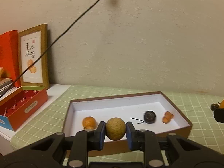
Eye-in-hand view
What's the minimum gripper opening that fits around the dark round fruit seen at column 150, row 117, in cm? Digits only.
3.8
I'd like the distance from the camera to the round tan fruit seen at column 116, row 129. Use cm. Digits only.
13.4
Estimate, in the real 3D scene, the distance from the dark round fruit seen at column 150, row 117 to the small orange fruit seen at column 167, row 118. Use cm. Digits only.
5.6
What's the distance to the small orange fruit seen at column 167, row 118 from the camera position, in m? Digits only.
0.385
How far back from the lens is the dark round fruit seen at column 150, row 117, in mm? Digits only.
388
